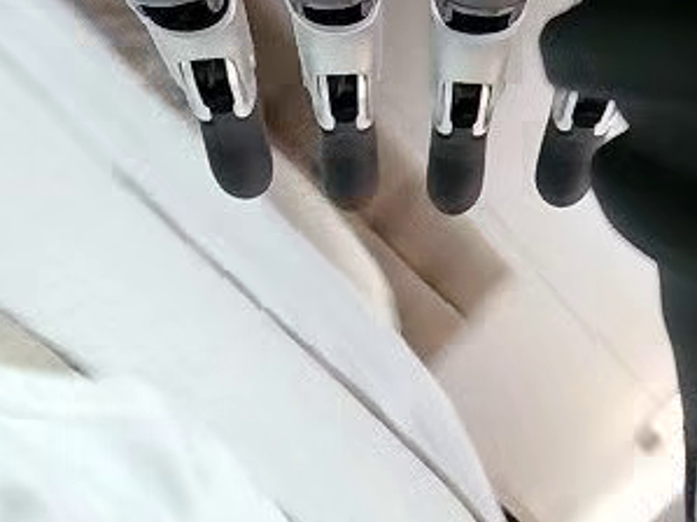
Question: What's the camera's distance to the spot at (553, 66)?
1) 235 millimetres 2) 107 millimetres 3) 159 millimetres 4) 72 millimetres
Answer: 4

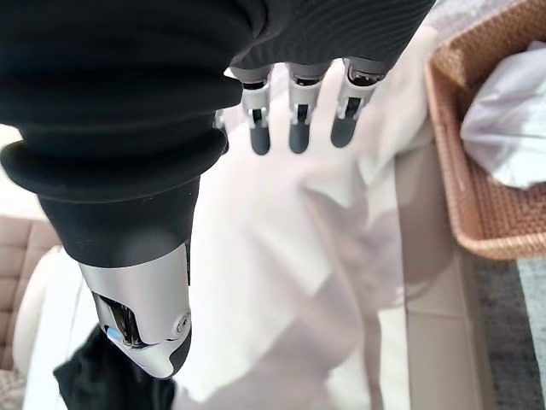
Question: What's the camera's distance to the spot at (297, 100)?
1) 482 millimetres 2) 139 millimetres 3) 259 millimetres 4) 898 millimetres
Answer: 2

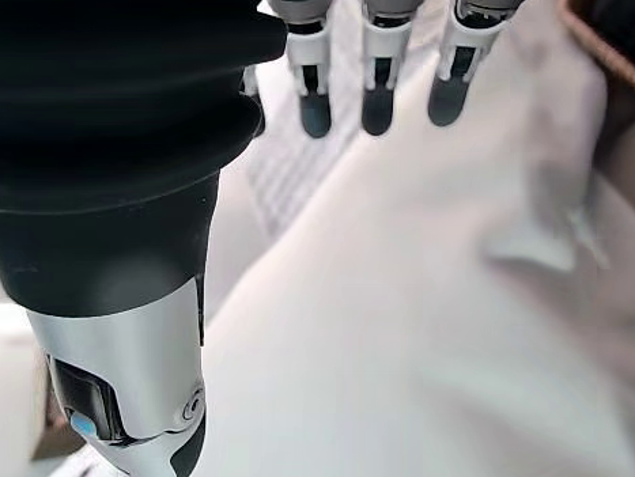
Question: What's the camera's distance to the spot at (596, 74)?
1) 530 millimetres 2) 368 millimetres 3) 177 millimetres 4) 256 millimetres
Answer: 2

